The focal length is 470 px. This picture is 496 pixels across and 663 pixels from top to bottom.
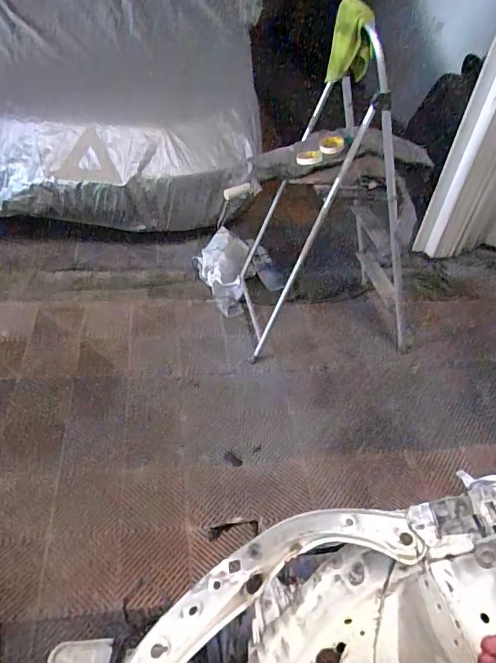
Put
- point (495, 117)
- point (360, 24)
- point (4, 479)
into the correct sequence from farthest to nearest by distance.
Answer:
1. point (495, 117)
2. point (4, 479)
3. point (360, 24)

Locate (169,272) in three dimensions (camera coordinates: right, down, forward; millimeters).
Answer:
(-392, -294, 2343)

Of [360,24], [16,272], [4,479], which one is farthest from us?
[16,272]

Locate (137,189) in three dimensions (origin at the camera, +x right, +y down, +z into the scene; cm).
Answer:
(-47.3, -60.6, 199.9)

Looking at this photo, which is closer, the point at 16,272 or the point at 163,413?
the point at 163,413

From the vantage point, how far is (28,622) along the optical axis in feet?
4.06

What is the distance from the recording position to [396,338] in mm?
1902

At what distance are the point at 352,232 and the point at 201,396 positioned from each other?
3.171ft

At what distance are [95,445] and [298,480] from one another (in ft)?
2.31

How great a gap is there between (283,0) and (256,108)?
79.1cm

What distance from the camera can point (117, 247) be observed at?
8.045 ft

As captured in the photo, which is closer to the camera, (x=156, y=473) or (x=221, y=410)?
(x=156, y=473)

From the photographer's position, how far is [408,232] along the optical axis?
7.337 feet

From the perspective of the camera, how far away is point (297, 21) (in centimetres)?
171.5

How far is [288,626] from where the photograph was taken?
661 millimetres

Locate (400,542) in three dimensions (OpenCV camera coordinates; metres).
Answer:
(0.189, 0.263, 0.595)

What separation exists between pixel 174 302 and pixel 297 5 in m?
1.23

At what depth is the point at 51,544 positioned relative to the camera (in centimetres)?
135.5

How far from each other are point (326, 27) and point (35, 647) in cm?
216.1

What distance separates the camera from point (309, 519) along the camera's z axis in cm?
60.9

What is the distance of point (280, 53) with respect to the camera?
1.96m

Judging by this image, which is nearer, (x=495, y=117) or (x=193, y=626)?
(x=193, y=626)

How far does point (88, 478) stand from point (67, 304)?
864 millimetres
